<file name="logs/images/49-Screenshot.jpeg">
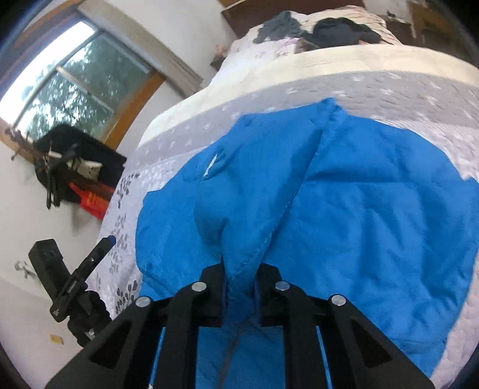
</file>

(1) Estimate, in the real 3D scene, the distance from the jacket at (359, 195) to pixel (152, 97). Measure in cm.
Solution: Roughly 207.7cm
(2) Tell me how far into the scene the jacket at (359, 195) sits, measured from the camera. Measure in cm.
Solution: Roughly 14.5cm
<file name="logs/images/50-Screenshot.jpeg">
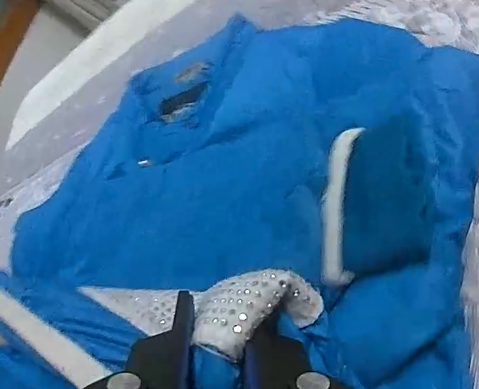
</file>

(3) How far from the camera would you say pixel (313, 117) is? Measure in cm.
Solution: Roughly 23.4cm
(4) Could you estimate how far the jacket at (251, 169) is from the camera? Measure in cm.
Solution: Roughly 25.2cm
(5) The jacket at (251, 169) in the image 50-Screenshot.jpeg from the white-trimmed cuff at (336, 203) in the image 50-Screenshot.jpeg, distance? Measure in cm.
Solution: Roughly 7.3cm
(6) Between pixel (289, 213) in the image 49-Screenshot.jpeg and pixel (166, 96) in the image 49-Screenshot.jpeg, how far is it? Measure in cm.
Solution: Roughly 210.3cm
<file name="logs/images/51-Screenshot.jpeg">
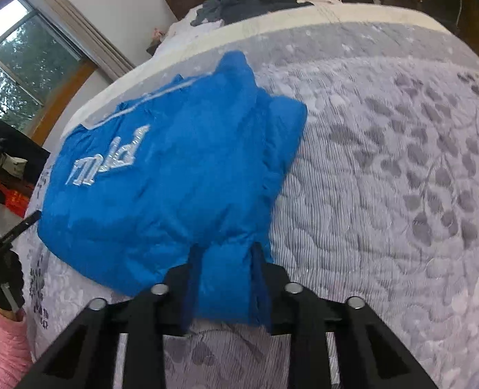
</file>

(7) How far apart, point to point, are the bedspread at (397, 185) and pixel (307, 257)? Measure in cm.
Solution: Roughly 9.5cm
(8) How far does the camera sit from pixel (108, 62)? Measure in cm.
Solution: Roughly 151.4cm
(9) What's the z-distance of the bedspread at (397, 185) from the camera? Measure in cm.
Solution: Roughly 13.5cm
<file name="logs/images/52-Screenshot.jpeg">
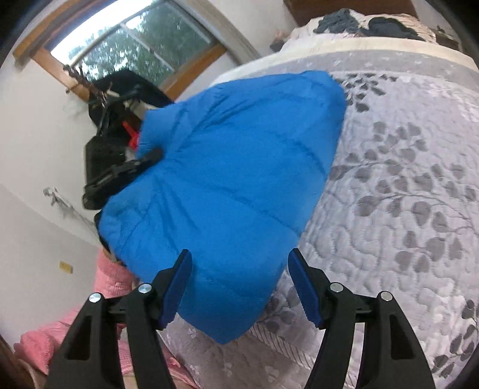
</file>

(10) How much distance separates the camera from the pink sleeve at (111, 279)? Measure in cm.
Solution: Roughly 23.0cm
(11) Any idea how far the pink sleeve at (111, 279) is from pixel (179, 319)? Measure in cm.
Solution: Roughly 13.3cm
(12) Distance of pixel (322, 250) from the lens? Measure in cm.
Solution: Roughly 17.9cm
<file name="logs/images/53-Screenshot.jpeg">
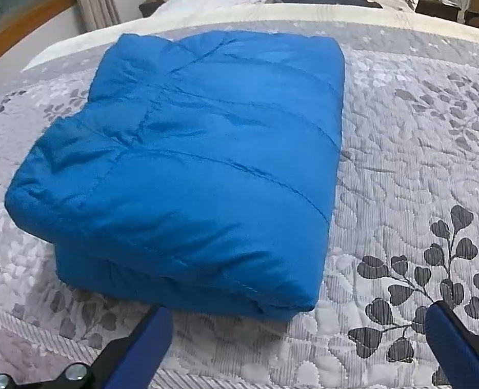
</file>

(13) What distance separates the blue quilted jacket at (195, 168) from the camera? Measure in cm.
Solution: Roughly 17.9cm
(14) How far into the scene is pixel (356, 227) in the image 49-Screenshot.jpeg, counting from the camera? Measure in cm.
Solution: Roughly 13.8cm
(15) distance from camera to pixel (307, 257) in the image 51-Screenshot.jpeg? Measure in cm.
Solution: Roughly 14.4cm
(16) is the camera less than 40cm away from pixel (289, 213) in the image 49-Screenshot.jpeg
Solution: Yes
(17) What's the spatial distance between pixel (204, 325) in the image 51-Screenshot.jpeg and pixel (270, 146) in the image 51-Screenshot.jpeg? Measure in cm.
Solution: Roughly 15.3cm
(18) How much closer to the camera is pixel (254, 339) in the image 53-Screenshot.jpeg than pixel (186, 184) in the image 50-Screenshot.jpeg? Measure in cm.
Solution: 8.6cm
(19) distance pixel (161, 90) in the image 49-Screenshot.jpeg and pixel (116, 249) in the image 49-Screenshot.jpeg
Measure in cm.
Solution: Roughly 187.0cm
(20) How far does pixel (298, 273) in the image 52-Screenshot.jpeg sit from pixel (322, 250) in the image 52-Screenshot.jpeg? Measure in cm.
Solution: Roughly 10.1cm
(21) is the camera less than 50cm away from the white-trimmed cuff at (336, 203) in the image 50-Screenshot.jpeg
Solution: Yes
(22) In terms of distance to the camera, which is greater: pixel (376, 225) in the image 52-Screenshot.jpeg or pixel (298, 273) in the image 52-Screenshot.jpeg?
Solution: Pixel (376, 225) in the image 52-Screenshot.jpeg
